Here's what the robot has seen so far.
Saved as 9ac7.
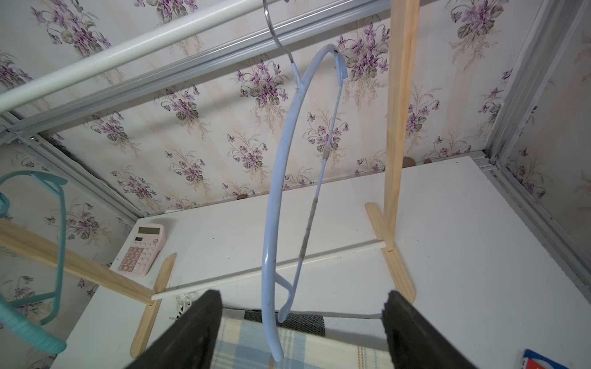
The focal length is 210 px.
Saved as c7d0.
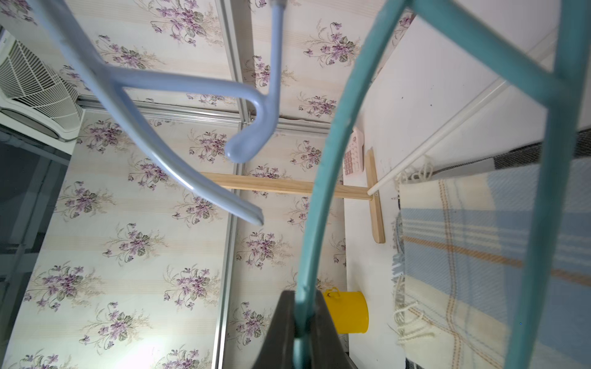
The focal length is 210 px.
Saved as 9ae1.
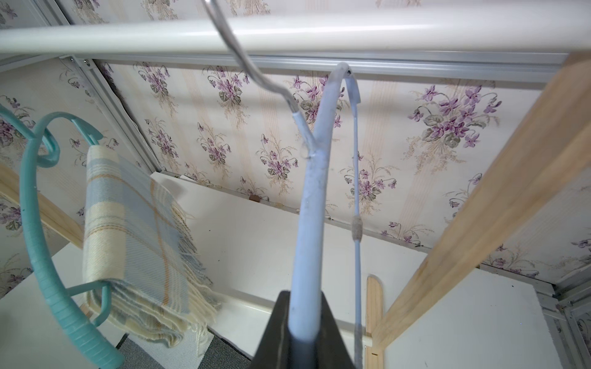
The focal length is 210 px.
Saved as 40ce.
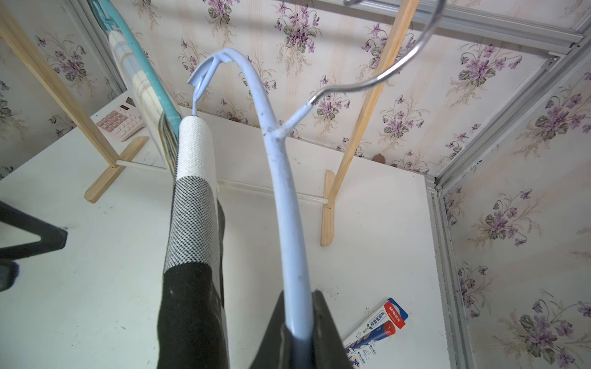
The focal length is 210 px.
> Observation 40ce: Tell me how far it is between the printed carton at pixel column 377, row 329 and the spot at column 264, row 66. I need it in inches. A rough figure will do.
27
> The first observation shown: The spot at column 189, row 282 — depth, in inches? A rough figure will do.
21
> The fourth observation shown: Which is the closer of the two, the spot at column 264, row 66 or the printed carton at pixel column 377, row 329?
printed carton at pixel column 377, row 329
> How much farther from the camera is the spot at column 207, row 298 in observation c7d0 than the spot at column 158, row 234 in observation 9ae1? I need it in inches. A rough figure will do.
13
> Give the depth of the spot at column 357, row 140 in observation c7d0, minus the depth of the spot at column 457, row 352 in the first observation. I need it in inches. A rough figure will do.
21
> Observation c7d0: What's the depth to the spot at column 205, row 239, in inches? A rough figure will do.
27
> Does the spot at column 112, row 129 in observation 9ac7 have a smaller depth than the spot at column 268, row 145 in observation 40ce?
No.
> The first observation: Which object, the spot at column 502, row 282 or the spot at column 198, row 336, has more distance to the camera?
spot at column 502, row 282
